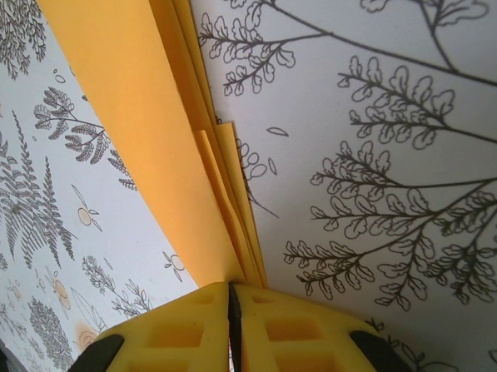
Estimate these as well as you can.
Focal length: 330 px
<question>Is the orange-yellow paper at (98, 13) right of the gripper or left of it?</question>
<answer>My answer: left.</answer>
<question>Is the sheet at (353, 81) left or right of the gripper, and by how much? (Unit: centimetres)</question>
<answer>Probably 2.0 cm right.</answer>
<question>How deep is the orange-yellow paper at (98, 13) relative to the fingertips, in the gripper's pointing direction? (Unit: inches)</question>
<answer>Around 1.1 in forward.</answer>
